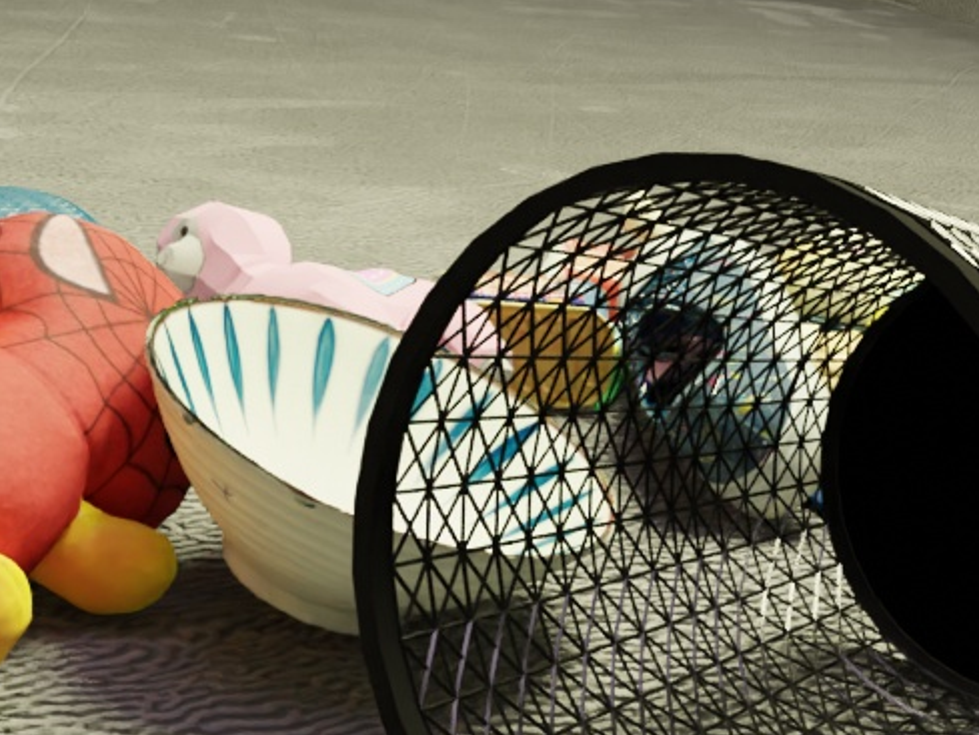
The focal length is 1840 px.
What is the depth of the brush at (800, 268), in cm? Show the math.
Edges: (627, 196), (850, 353)
True span across the line of sight ≈ 14.9 cm
Span in the image = √((850 − 627)² + (353 − 196)²) = 273 px
Distance = focal length × true span / span in the image = 1840 × 14.9 / 273 = 100.4 cm
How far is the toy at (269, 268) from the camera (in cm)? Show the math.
Edges: (155, 245), (498, 333)
True span across the line of sight ≈ 16.0 cm
Span in the image = √((498 − 155)² + (333 − 245)²) = 354 px
Distance = focal length × true span / span in the image = 1840 × 16.0 / 354 = 83.2 cm
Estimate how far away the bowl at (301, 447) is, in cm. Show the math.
Edges: (181, 465), (592, 468)
True span across the line of sight ≈ 14.6 cm
Span in the image = √((592 − 181)² + (468 − 465)²) = 411 px
Distance = focal length × true span / span in the image = 1840 × 14.6 / 411 = 65.4 cm
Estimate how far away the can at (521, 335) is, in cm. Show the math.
Edges: (444, 343), (620, 343)
True span across the line of sight ≈ 8.9 cm
Span in the image = 620 − 444 = 176 px
Distance = focal length × true span / span in the image = 1840 × 8.9 / 176 = 93.0 cm
